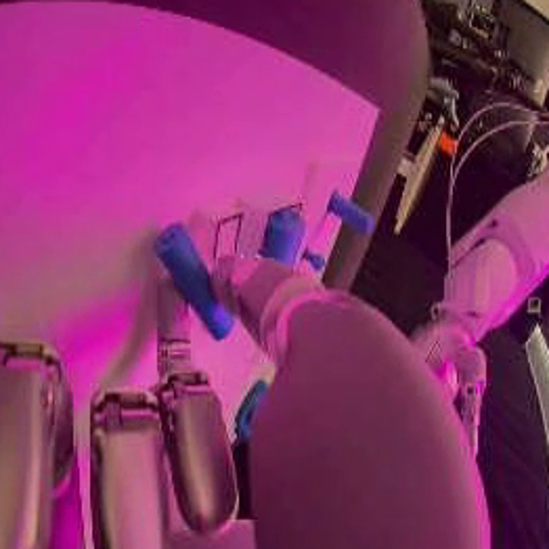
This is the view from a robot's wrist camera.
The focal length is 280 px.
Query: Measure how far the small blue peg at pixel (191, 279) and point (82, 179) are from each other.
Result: 5.6 cm
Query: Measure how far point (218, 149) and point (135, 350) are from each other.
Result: 8.7 cm
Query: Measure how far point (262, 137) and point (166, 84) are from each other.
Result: 7.0 cm
